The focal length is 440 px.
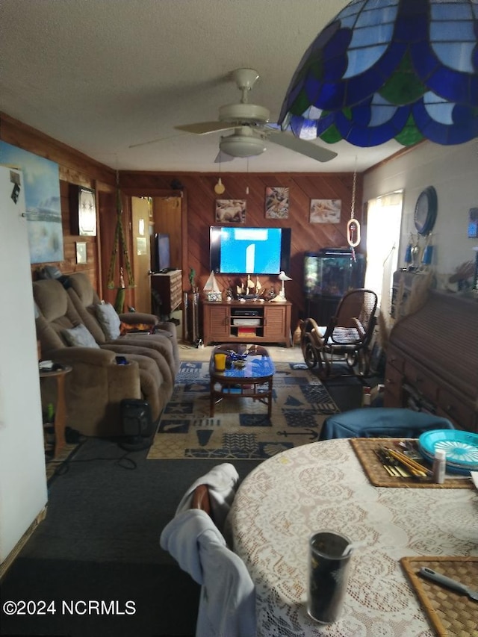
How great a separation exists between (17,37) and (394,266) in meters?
3.87

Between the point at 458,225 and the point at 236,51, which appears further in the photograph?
the point at 458,225

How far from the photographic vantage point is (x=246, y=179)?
616cm

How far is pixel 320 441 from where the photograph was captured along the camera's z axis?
5.81 feet

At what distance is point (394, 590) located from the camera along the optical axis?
100 cm

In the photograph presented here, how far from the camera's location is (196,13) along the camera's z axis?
5.97 ft

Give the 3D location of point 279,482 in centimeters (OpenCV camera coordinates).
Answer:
(13, 54, 144)

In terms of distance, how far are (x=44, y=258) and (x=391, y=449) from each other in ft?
11.4

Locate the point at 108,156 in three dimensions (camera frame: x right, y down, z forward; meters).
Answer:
(-1.50, -1.86, 5.02)

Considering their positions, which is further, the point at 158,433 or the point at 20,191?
the point at 158,433

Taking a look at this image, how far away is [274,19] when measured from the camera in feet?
6.17

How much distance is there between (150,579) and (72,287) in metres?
3.01

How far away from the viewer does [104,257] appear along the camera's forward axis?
225 inches

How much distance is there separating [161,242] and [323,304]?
2813 millimetres

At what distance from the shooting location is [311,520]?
1253 millimetres

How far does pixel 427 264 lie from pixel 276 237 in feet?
9.17

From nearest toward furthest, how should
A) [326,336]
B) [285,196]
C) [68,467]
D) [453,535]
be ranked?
[453,535], [68,467], [326,336], [285,196]

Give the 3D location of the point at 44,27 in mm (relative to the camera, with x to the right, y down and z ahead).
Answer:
(-863, -1293, 1941)

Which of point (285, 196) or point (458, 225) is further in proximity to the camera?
point (285, 196)

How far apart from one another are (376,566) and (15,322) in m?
1.76

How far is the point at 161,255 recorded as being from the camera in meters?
6.94

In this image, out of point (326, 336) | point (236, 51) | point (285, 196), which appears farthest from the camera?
point (285, 196)

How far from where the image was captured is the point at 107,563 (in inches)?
80.7
